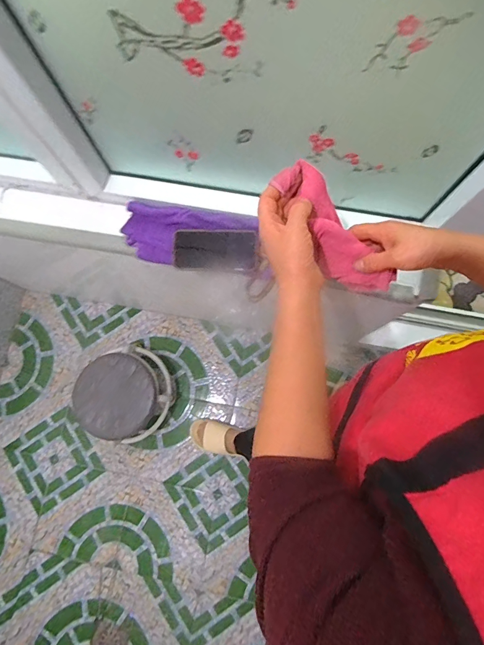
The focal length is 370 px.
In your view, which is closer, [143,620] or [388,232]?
[388,232]

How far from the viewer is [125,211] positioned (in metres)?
0.747

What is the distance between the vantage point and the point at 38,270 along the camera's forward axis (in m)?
1.380

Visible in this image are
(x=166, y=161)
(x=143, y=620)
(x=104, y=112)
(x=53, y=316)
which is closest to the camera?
(x=104, y=112)

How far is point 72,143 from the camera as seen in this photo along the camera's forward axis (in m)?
0.613

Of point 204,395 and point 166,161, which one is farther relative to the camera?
point 204,395

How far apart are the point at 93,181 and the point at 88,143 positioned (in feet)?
0.274

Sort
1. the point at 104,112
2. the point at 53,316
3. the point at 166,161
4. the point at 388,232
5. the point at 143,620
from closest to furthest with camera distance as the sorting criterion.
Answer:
the point at 388,232 → the point at 104,112 → the point at 166,161 → the point at 143,620 → the point at 53,316

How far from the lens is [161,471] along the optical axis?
129.6 centimetres

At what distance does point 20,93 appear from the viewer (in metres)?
0.506

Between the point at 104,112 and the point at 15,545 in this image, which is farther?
the point at 15,545

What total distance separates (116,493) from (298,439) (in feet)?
3.819

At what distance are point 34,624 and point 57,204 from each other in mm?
1306

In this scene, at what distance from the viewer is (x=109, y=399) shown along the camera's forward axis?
1.146 meters

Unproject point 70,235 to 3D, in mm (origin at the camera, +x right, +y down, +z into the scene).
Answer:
(-359, -182, 779)

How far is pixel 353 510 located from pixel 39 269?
4.675ft

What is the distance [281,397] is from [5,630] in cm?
145.8

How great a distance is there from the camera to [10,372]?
137.8 cm

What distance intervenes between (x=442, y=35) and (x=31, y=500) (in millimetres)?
1587

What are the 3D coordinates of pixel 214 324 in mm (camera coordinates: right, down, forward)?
(-105, 6, 1416)

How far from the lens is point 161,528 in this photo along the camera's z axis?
1.258 metres

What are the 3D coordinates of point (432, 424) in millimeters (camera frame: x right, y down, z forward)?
(112, 60, 219)

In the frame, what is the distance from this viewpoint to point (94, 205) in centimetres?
77.7
